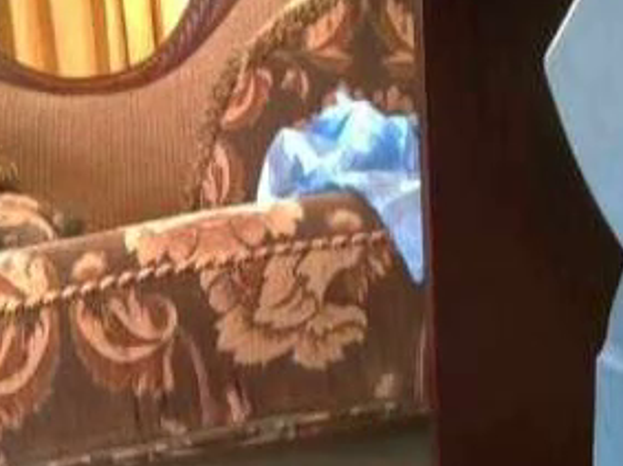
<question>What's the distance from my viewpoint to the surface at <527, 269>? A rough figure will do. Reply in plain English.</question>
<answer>The distance between the lens and the surface at <527, 269> is 60 cm.</answer>
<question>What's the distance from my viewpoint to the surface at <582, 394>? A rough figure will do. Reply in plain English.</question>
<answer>The distance between the lens and the surface at <582, 394> is 60 cm.</answer>
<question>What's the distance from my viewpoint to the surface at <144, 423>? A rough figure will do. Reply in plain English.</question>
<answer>The distance between the lens and the surface at <144, 423> is 85 cm.</answer>
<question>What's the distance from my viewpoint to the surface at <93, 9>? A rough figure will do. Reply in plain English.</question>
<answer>The distance between the lens and the surface at <93, 9> is 250 cm.</answer>
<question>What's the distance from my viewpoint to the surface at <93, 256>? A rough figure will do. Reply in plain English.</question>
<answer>The distance between the lens and the surface at <93, 256> is 89 cm.</answer>
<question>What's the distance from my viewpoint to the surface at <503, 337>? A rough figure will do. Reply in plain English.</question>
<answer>The distance between the lens and the surface at <503, 337> is 60 cm.</answer>
